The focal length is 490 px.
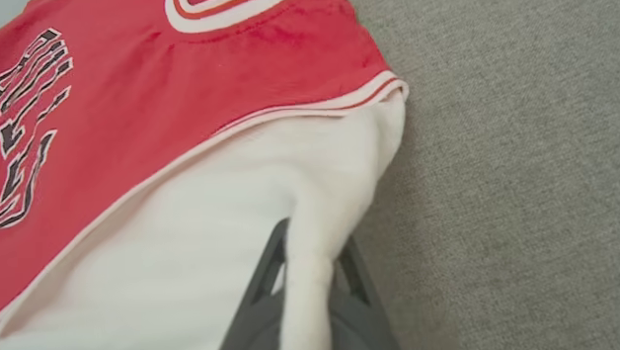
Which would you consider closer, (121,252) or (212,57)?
(121,252)

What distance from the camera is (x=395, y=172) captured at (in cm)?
16.9

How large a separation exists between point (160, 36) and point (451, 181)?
0.183 metres

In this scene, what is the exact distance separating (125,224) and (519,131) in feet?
0.448

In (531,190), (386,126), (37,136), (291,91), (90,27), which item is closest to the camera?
(531,190)

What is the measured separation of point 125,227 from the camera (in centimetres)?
16.6

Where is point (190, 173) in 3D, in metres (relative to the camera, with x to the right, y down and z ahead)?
(-0.042, 0.000, 0.172)

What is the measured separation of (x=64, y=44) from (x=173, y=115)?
0.138m

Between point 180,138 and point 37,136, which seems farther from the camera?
point 37,136

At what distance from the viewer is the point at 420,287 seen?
147 mm

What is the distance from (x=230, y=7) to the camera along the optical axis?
0.246 m

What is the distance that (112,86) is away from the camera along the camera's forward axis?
9.84 inches

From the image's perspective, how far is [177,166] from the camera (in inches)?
6.88

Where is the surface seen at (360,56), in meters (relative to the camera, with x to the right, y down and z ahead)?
(0.021, -0.048, 0.199)

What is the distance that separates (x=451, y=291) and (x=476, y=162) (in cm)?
4.5

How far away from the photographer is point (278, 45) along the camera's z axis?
0.223m

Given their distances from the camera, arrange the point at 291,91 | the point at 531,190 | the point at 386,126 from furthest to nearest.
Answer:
1. the point at 291,91
2. the point at 386,126
3. the point at 531,190

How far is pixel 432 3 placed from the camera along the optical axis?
207 millimetres

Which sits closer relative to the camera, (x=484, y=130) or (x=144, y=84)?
(x=484, y=130)

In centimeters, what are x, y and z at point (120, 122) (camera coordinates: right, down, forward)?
(-8.8, -2.5, 23.2)

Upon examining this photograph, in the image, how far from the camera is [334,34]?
0.213 m

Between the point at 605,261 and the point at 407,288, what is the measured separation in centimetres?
5.7
